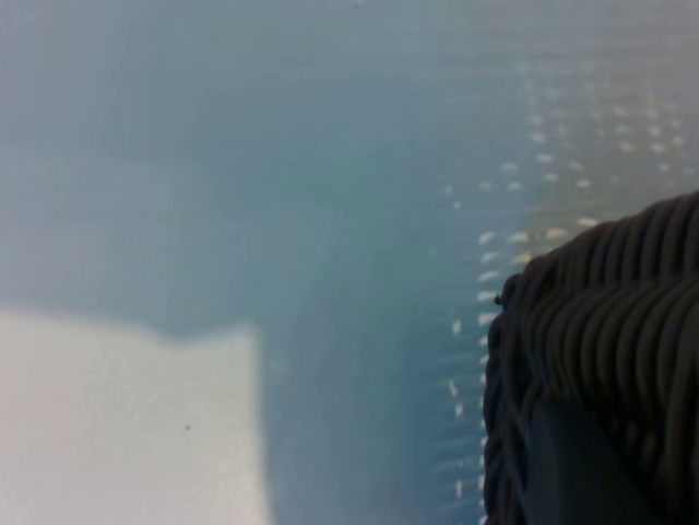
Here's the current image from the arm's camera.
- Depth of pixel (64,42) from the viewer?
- 4.3 in, roughly.
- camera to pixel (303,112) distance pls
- Maybe 5.0 in.
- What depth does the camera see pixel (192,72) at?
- About 4.6 in.
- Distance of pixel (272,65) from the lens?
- Looks like 4.9 in.
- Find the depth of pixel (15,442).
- Estimated at 4.6 in.
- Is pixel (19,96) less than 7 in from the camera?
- yes
